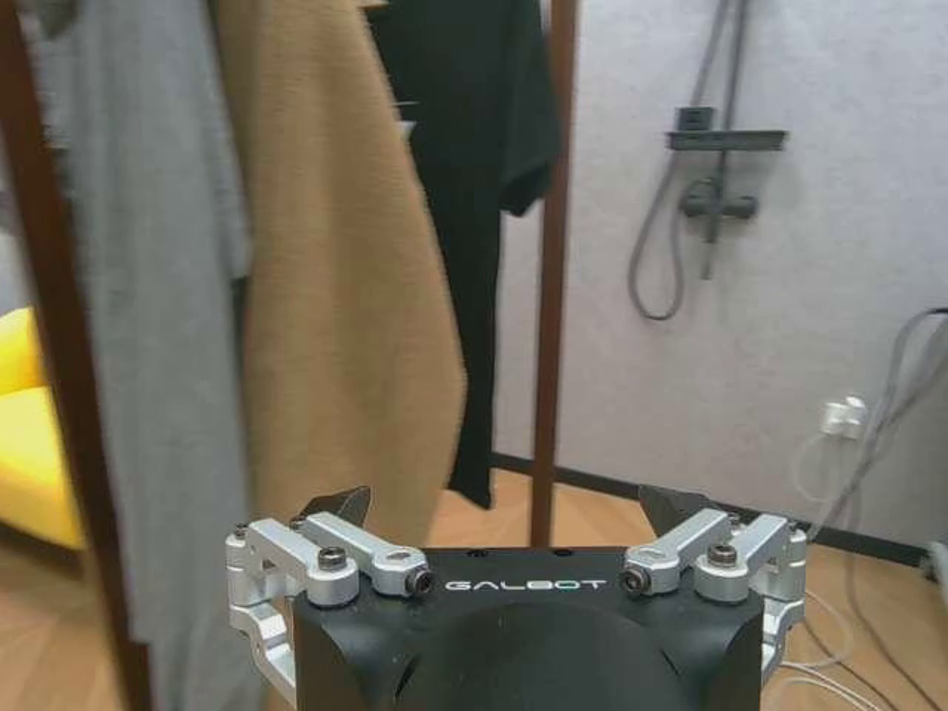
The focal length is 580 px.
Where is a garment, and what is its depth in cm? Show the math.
Location: (353, 376)
Opposite edges: (250, 277), (440, 263)
Size in the image = √((440 - 250)² + (277 - 263)²) = 191 px
Actual size ≈ 13.1 cm
Depth = focal length × actual size / size in the image = 580 × 13.1 / 191 = 39.8 cm
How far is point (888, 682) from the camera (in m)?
1.22
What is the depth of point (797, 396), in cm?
161.2
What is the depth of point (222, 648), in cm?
35.4
